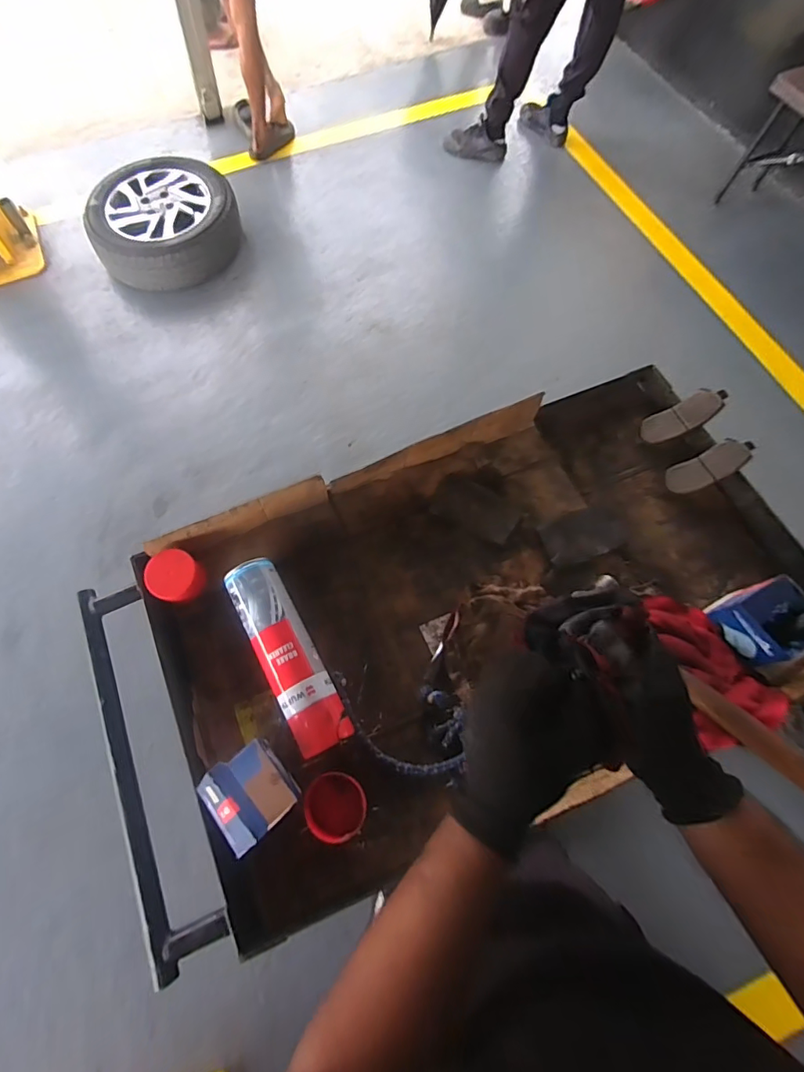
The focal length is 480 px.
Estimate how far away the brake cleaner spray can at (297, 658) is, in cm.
58.5
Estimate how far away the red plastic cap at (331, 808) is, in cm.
54.2
